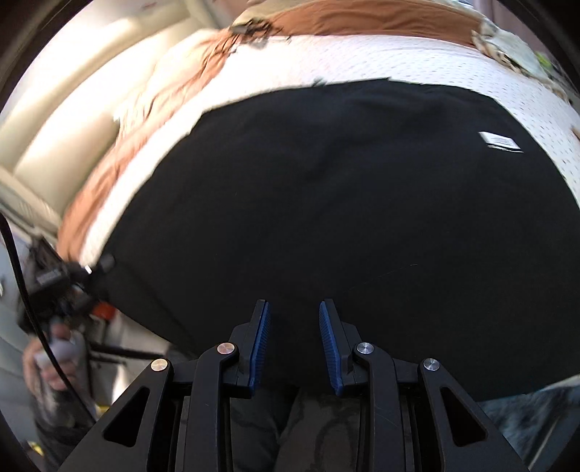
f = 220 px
Input: What depth does the camera see the large black garment at column 344, row 203 at, in cm? Roughly is fine. Return JSON.
Output: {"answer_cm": 16}
Input: What's the depth of the spot at pixel column 262, row 270 in this frame, in cm? Roughly is fine. Return JSON.
Output: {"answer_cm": 16}
Input: what depth is the spot at pixel column 243, row 363 at
Report lengths in cm. Roughly is fine. Return JSON.
Output: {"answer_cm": 7}
